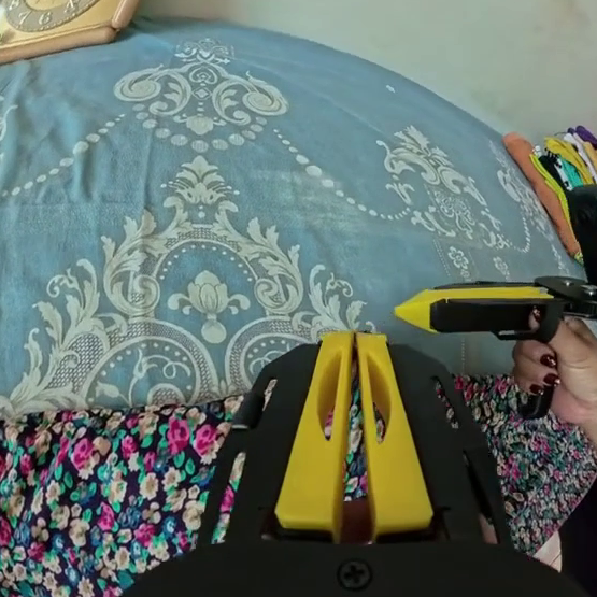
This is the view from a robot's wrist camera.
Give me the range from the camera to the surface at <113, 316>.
227 mm

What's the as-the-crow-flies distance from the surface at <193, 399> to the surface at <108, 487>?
90 mm

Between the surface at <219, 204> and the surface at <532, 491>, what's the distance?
491 mm

